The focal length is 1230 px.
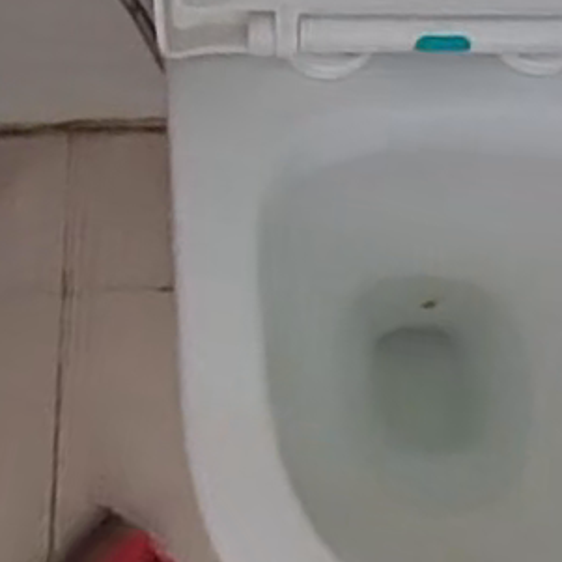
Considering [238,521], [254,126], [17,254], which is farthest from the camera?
[17,254]

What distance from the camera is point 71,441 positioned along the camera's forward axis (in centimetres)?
102.3

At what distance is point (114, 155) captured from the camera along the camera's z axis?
3.834 feet

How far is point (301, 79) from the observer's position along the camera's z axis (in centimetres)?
73.7

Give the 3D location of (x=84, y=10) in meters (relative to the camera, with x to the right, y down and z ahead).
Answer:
(-0.168, -0.232, 1.042)

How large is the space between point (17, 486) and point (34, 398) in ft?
0.243

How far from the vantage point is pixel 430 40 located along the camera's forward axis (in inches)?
28.72

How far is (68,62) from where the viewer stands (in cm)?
109.8

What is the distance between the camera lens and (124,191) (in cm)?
114.7

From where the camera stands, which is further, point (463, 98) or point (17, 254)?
point (17, 254)

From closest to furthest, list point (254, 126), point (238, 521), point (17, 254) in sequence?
point (238, 521) → point (254, 126) → point (17, 254)

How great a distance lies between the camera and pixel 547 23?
0.724 meters

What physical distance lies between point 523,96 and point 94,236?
19.33 inches

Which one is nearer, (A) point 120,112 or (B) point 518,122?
(B) point 518,122

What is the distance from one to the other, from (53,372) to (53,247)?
122mm

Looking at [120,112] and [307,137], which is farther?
[120,112]

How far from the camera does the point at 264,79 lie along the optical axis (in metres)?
0.735

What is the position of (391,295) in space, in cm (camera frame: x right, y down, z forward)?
(7.9, 1.0, 87.9)

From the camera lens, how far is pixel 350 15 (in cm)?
71.5

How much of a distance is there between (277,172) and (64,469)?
0.384 meters

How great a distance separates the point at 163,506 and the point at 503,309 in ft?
1.053

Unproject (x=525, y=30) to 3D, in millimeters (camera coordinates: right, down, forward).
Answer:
(149, -152, 728)

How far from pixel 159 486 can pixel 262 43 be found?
43.4 centimetres
